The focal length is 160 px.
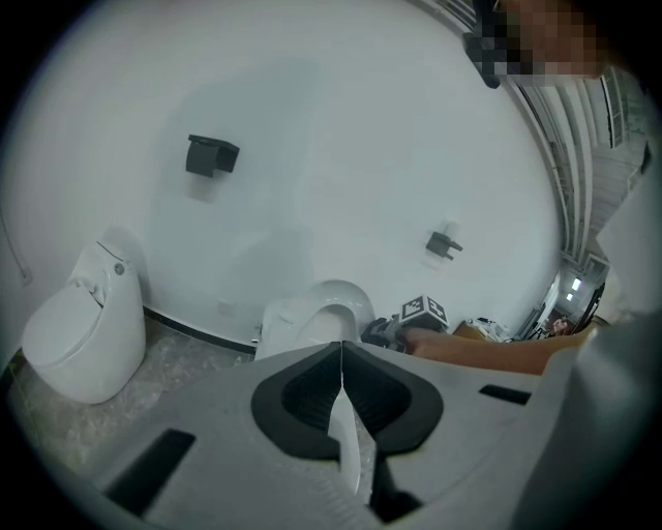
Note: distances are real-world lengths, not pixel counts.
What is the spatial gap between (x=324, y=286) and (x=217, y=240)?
546mm

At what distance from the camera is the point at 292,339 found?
405 millimetres

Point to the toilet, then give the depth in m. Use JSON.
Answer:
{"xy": [309, 319], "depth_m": 0.441}

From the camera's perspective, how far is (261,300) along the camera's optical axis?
73.6 centimetres

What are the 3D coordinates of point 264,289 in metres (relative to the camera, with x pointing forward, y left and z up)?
(0.714, 0.349, -0.115)

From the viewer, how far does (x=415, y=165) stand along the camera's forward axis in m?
0.592

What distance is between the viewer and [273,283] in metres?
0.710

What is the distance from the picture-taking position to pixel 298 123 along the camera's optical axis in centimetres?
46.8

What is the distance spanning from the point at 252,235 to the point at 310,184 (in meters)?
0.320

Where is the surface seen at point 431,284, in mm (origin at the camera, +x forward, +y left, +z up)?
(875, -587, -115)

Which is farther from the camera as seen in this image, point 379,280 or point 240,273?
point 379,280

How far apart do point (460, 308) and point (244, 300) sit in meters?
1.506

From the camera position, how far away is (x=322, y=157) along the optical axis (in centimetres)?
53.8

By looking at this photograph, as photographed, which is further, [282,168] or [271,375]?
[282,168]

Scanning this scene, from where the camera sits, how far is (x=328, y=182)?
1.907ft

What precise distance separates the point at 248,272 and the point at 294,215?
1.110ft

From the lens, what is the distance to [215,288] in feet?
2.210

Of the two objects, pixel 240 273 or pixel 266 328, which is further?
pixel 240 273
